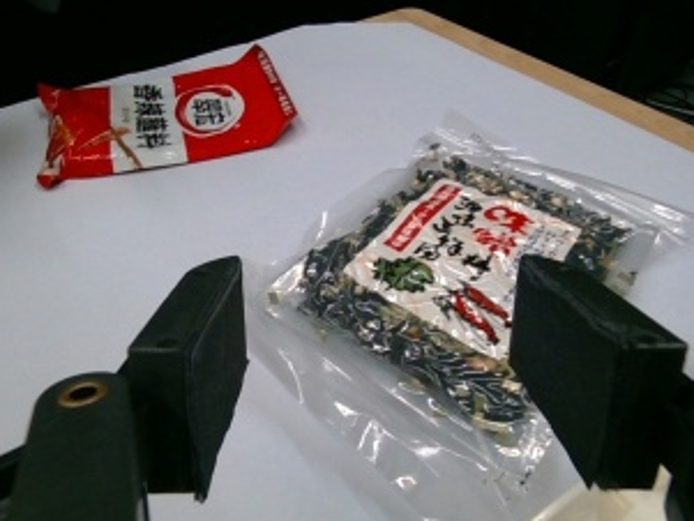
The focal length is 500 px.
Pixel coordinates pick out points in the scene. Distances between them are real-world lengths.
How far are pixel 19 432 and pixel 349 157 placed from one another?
0.930 feet

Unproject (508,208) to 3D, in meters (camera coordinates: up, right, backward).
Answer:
(0.034, 0.106, -0.332)

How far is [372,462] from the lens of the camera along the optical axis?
23.1 cm

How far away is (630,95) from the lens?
1676 millimetres

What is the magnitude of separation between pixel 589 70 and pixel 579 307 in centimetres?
172.2

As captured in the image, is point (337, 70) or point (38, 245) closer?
point (38, 245)

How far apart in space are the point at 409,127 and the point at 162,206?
0.706 ft

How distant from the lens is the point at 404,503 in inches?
8.56

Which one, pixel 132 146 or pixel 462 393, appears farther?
pixel 132 146

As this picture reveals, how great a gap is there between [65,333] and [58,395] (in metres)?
0.258

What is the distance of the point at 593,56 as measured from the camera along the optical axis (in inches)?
59.30

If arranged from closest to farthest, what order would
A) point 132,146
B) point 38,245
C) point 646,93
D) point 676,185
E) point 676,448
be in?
point 676,448
point 38,245
point 676,185
point 132,146
point 646,93

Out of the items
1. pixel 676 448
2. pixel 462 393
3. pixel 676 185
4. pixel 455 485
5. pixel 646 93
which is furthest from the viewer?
pixel 646 93

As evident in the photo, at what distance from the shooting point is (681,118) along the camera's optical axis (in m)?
1.704

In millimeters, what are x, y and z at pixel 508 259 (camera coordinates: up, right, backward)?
(1, 95, -297)

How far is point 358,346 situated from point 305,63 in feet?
1.227

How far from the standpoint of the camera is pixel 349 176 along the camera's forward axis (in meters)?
0.387

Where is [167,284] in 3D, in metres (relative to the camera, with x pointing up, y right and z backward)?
(-0.015, -0.113, -0.311)

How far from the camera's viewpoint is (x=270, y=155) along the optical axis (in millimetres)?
409

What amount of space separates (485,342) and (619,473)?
18.7 cm

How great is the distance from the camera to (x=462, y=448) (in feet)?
0.730

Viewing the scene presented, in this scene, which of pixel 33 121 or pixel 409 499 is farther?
pixel 33 121

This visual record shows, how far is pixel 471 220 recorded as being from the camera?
0.321 meters
